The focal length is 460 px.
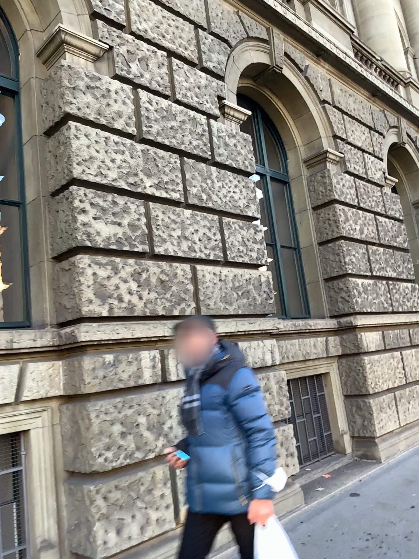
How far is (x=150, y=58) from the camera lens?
4223 mm

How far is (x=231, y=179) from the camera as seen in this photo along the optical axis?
15.6 ft

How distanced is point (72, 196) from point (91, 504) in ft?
6.85

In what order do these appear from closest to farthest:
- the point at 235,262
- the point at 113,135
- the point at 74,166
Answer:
the point at 74,166, the point at 113,135, the point at 235,262

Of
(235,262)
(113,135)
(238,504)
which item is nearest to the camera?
(238,504)

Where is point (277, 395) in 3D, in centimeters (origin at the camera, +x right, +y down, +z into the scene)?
(66, 117, 445)

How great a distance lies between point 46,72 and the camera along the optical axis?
12.3ft

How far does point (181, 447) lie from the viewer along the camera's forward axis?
2.37m

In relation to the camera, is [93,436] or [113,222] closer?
[93,436]

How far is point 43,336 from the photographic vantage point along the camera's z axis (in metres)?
3.19

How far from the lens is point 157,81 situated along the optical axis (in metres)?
4.22

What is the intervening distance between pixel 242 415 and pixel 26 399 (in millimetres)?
1654

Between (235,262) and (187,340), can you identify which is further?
(235,262)

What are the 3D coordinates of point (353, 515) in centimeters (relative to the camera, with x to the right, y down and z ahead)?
(127, 212, 406)

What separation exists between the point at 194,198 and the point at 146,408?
6.30 ft

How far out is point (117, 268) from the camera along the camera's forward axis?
345cm

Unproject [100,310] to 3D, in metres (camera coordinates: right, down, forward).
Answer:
(-0.76, 0.26, 3.27)

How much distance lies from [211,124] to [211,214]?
3.26ft

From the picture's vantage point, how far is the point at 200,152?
4.46 m

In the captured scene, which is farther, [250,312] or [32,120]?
[250,312]

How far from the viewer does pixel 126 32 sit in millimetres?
4062

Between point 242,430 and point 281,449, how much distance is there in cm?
232

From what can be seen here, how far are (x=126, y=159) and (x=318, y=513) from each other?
3.55 metres
